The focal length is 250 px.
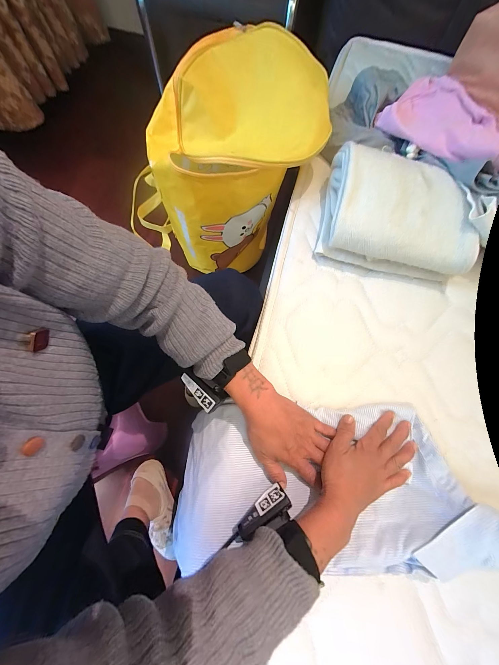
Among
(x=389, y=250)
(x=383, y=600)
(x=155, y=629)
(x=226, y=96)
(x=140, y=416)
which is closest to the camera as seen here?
(x=155, y=629)

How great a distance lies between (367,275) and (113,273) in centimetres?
41.5

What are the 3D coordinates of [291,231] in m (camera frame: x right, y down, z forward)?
(0.081, -0.197, 0.485)

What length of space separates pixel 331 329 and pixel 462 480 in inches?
11.26

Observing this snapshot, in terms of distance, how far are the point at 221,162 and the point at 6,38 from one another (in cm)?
113.4

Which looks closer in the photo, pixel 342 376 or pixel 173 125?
pixel 342 376

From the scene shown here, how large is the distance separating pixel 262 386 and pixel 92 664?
25.1 cm

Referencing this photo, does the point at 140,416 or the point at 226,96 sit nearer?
the point at 226,96

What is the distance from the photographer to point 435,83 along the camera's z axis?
20.28 inches

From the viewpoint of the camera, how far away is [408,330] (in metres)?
0.435

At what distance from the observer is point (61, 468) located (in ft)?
0.766

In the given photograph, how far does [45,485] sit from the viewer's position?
218 millimetres

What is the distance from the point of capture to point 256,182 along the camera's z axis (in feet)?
1.492

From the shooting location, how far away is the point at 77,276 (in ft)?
0.723

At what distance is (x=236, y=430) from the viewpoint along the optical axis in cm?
35.7

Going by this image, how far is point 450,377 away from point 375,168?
36.6 cm

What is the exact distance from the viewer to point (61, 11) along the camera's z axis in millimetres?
931

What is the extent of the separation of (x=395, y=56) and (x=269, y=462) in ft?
3.511

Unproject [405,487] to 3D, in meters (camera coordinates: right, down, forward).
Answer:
(0.220, 0.219, 0.349)

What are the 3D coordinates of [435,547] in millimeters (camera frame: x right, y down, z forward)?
(222, 257, 297)

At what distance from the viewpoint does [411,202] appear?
1.364 feet

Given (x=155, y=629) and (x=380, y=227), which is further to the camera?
(x=380, y=227)

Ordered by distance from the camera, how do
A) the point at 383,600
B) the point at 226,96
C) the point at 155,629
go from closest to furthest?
the point at 155,629
the point at 383,600
the point at 226,96
